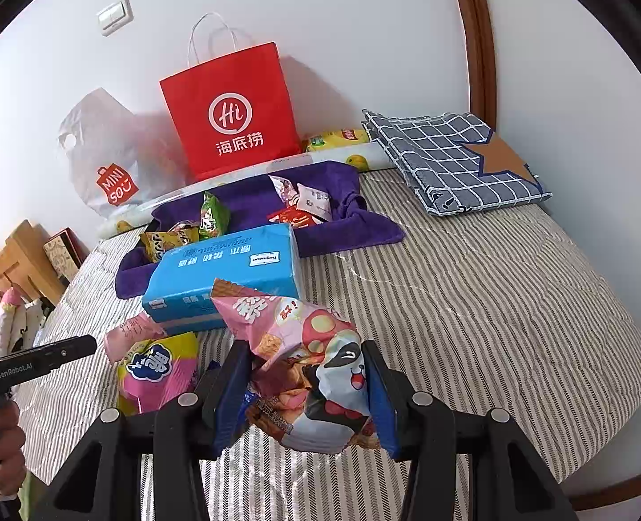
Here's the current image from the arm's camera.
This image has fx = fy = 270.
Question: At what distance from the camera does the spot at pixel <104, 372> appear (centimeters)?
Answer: approx. 22.3 centimeters

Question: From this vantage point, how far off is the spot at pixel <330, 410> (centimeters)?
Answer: approx. 8.9 centimeters

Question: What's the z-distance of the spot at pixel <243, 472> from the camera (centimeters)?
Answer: approx. 15.0 centimeters

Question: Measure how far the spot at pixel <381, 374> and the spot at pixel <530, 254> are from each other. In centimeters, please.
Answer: approx. 30.8 centimeters

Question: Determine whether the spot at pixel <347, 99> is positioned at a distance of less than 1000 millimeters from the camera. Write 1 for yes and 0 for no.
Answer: 1

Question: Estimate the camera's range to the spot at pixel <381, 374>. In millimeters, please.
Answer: approx. 88 millimeters

